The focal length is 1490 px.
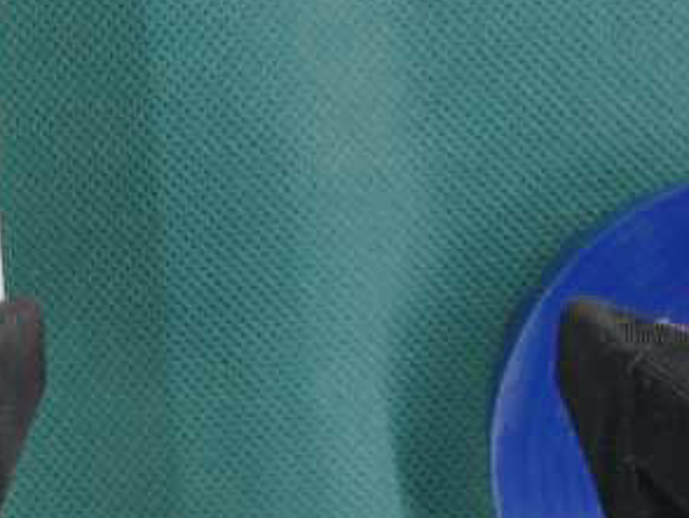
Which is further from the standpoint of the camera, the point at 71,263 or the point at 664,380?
the point at 71,263

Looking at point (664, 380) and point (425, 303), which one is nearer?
point (664, 380)

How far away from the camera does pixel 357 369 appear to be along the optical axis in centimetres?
21.1

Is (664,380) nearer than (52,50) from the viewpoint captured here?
Yes

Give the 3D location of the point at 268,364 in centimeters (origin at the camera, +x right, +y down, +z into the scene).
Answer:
(-1.1, 1.5, 21.1)

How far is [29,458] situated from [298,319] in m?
0.044

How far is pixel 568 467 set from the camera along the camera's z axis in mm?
192

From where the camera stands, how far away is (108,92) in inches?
8.24

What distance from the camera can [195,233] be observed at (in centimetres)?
21.0

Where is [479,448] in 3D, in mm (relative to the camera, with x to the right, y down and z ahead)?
(19, 27, 211)

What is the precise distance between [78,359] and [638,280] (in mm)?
79

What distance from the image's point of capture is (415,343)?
0.690ft

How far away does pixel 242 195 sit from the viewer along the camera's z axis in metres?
0.210

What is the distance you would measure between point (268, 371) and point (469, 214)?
0.036 metres

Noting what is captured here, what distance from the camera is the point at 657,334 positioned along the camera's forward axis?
146 millimetres

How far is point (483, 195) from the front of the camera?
20.9 centimetres

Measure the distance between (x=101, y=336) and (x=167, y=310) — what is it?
1.0 centimetres

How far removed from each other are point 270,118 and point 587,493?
0.067 metres

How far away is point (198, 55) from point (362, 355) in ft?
0.158

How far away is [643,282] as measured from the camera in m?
0.191

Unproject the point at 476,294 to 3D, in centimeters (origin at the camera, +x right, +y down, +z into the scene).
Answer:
(1.8, 0.5, 21.0)
